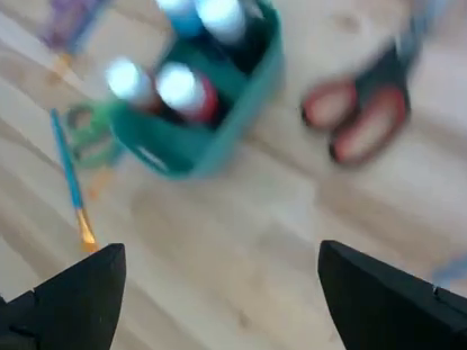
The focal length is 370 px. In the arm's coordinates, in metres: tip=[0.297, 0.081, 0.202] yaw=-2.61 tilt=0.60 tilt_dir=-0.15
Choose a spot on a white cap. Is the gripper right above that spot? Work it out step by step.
White cap: pixel (181, 91)
Going straight down, the gripper lands at: (331, 223)
Error right in the picture: about -0.082 m
Error up in the picture: about 0.091 m
Picture right, in the arm's axes = (cos(yaw), sin(yaw)) = (cos(-2.61), sin(-2.61)) = (-0.862, -0.507)
Picture up, in the arm's axes = (-sin(yaw), cos(yaw)) = (0.507, -0.862)
Move = error right * picture right + error up * picture up = -0.082 * (-0.862, -0.507) + 0.091 * (0.507, -0.862) = (0.117, -0.037) m
Target = tip + move = (0.297, 0.081) + (0.117, -0.037) = (0.414, 0.044) m
Distance to move = sqrt(0.117^2 + (-0.037)^2) = 0.123 m
Lined up (within 0.02 m)? 0.123 >= 0.02, so no
